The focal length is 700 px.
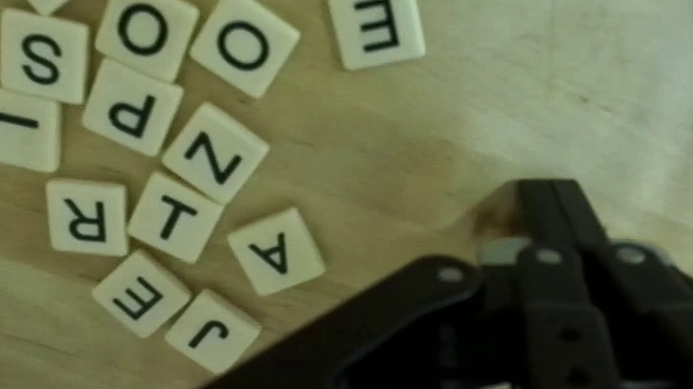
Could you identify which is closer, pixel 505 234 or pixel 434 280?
pixel 434 280

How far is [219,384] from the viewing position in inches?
3.81

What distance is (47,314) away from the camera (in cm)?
19.7

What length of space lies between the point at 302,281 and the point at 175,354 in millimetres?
44

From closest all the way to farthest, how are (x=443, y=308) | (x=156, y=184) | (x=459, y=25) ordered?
(x=443, y=308) → (x=459, y=25) → (x=156, y=184)

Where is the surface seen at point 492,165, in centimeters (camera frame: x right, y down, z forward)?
(3.5, -0.7, 16.6)

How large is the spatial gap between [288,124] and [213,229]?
0.03m

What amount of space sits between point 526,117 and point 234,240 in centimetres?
7.7

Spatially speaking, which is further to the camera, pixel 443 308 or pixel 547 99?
pixel 547 99

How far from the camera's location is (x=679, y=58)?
15.1 cm

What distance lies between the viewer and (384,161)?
16.9 centimetres

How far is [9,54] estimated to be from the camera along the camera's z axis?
0.17 meters

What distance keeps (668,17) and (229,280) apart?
124mm

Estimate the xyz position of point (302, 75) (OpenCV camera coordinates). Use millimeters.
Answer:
(-10, -28, 163)

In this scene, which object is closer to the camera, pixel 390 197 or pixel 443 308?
pixel 443 308

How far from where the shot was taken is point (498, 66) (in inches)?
6.15

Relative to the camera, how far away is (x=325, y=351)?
102 mm

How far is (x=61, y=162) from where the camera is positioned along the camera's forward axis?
178 mm

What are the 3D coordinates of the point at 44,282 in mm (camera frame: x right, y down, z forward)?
(-78, 23, 193)

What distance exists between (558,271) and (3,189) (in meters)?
0.14

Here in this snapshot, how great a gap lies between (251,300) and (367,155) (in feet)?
0.17

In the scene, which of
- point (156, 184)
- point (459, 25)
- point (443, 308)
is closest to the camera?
point (443, 308)

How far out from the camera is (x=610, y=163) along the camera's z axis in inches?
6.38
